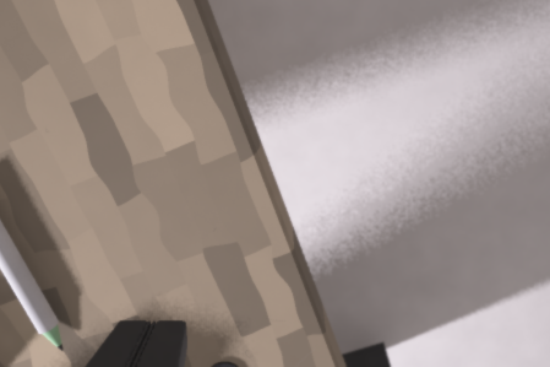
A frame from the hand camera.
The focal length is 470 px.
Give the horizontal offset in the image from the fingertips to the pen at (12, 266). Reply in plain English.
Answer: For the pen at (12, 266): 9.6 cm left.
teleop check: sideways distance from claw to the surface at (32, 60)? Reply in plain English.
Answer: Approximately 7.6 cm left.
remaining fingertip advance to the pen at (12, 266)? Reply in plain English.
Answer: About 8.8 cm.
how far ahead of the gripper tips is the surface at (32, 60) along its axis
Reply in plain English.
Answer: Around 9.4 cm forward.
Looking at the image, how far left or right of the fingertips is the surface at (74, 319)? Reply in plain English.
Answer: About 7.5 cm left, I think.
